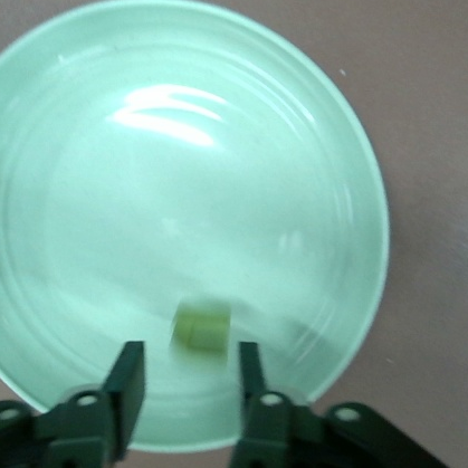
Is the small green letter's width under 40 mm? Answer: yes
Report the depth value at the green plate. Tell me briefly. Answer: The green plate sits about 202 mm away.
